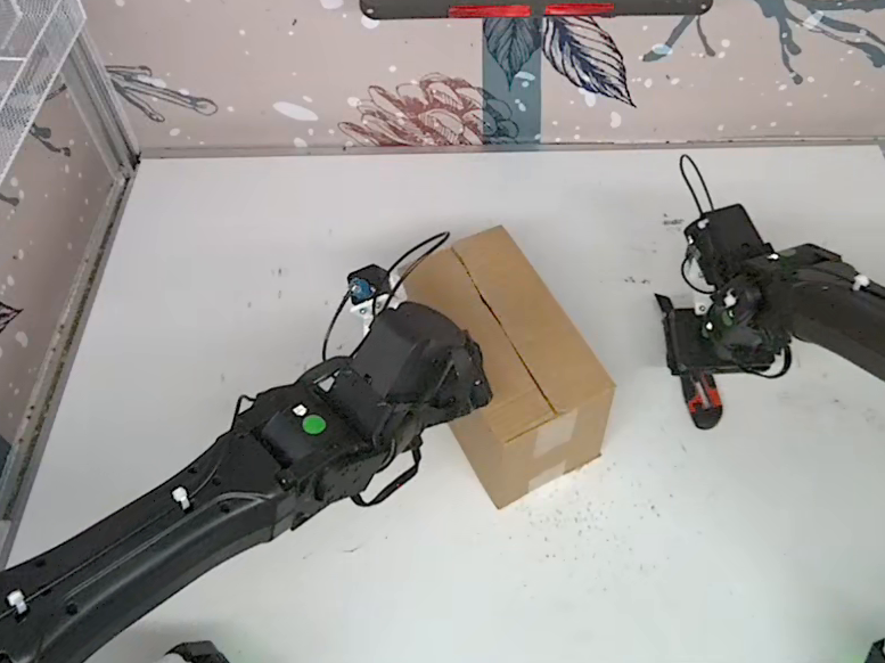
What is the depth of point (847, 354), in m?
0.630
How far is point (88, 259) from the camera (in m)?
1.182
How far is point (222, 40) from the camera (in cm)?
111.7
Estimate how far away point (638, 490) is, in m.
0.902
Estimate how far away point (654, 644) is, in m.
0.828
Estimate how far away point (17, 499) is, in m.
0.950
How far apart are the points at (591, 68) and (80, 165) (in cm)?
74.2
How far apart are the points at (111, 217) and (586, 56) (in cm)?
73.6
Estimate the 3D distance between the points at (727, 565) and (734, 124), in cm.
65.8
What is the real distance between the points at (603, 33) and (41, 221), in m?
0.839
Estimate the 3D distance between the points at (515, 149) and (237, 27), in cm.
44.2
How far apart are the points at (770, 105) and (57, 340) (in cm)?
105.0
